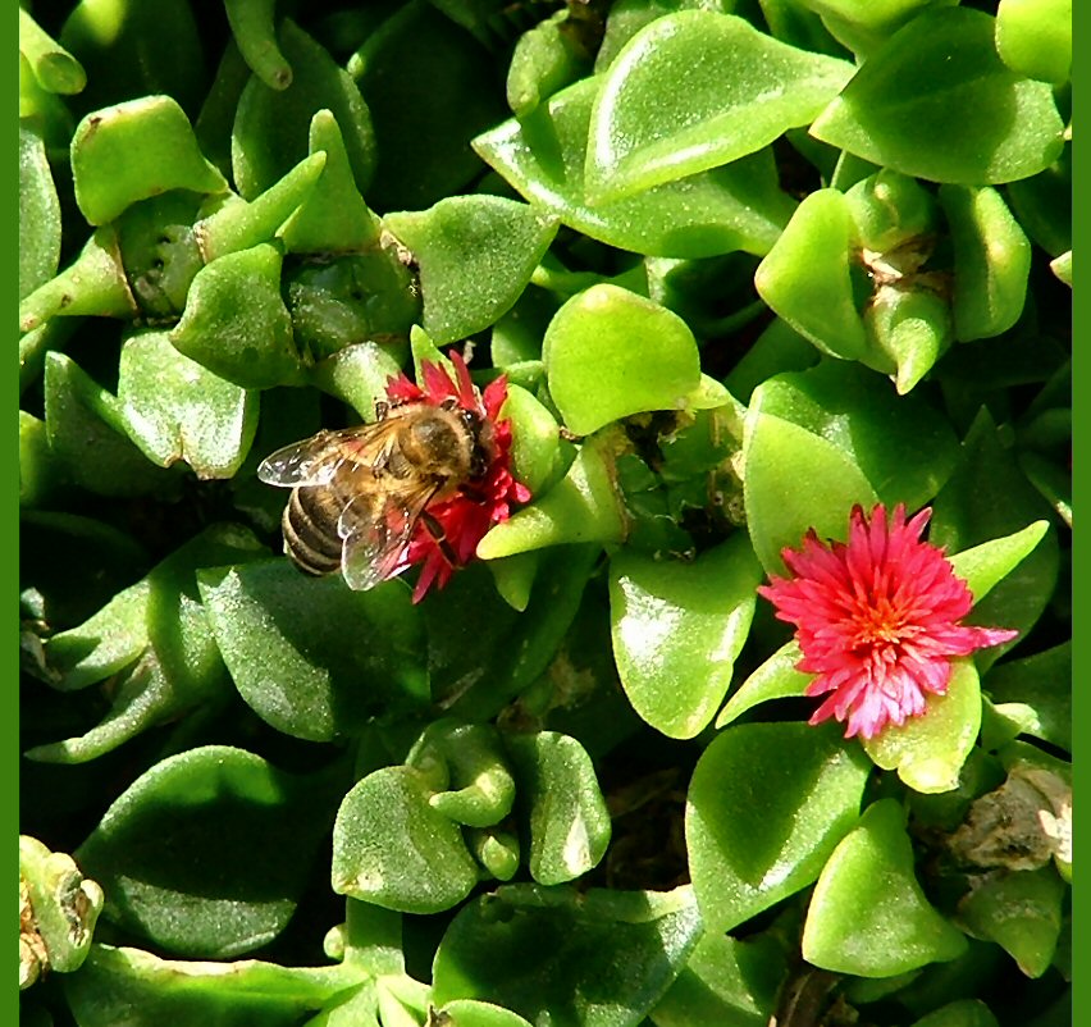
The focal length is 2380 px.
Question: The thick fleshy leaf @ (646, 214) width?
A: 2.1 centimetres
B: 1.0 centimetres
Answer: B

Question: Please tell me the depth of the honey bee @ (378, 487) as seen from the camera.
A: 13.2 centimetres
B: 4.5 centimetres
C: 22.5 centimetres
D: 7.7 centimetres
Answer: A

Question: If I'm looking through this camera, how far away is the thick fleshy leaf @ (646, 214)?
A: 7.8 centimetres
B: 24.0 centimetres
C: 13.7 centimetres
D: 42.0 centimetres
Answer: C

